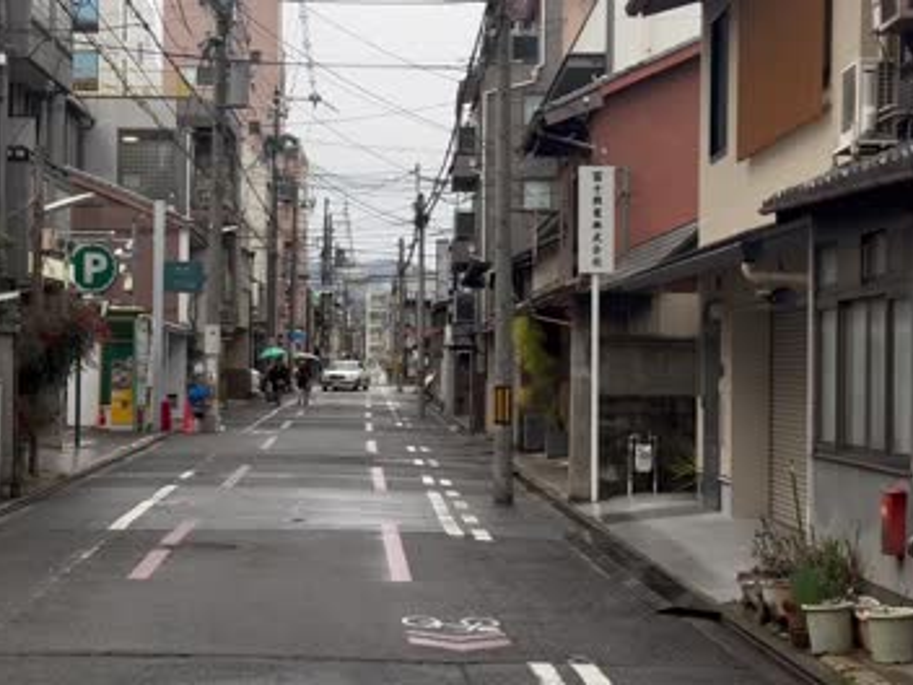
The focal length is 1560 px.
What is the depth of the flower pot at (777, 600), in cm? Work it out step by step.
Edges: (776, 578), (776, 619)
Real span: about 30.7 cm
Apparent span = 619 - 578 = 41 px
Distance from the camera = focal length * real span / apparent span = 1560 * 30.7 / 41 = 1168.1 cm
